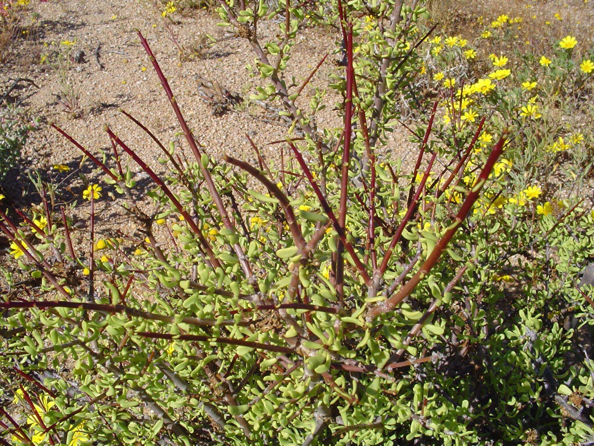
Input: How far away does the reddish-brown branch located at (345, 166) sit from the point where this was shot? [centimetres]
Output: approximately 43.4 cm
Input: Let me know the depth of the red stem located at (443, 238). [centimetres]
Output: approximately 39.4 cm
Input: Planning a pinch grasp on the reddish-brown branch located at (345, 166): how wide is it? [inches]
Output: approximately 0.2 in
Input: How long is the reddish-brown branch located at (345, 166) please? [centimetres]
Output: approximately 23.6 cm
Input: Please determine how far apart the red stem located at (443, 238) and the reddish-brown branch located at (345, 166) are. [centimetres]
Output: approximately 9.5 cm
